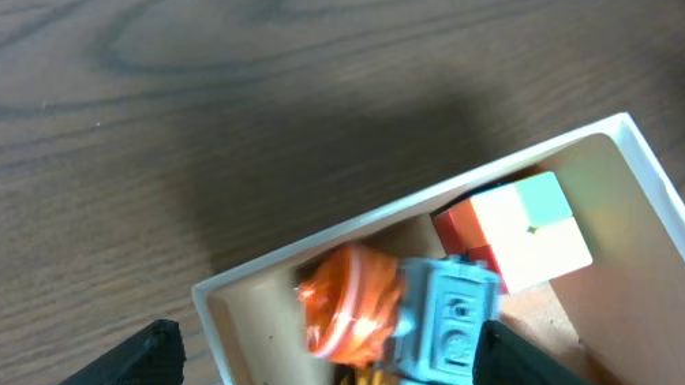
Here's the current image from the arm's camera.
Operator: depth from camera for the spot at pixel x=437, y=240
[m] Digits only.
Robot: 0.265
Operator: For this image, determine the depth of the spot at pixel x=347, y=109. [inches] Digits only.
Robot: 11.0
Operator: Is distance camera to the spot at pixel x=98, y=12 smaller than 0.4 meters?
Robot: yes
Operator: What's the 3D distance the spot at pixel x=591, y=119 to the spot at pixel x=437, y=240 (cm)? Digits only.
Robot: 14.9
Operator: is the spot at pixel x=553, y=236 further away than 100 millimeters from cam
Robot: yes
